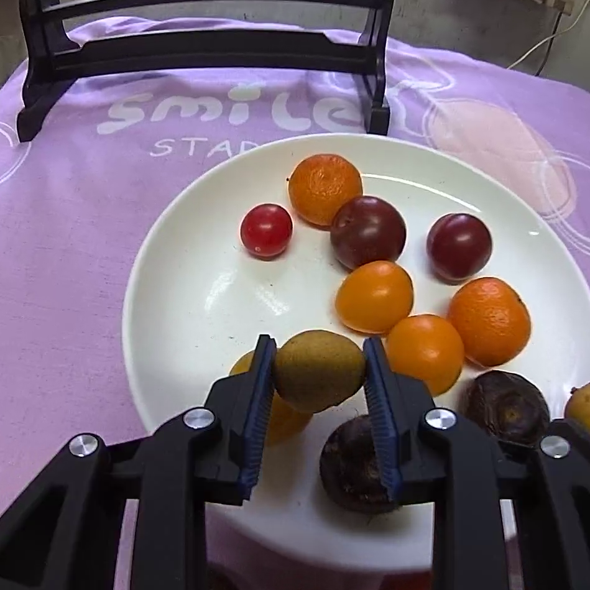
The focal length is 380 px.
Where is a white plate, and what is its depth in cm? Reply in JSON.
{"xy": [200, 303], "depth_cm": 19.2}
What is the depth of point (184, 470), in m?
0.06
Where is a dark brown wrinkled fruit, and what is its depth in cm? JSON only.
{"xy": [349, 465], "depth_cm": 13.1}
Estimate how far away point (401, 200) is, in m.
0.25
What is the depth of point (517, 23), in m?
0.81
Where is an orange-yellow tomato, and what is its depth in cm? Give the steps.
Position in the image: (373, 299)
Edges: (343, 322), (406, 272)
Apparent span = sqrt((406 - 343)^2 + (322 - 272)^2) = 80 px
Physical span: about 3.9 cm
Depth = focal length * physical span / apparent span = 380 * 3.9 / 80 = 18.5 cm
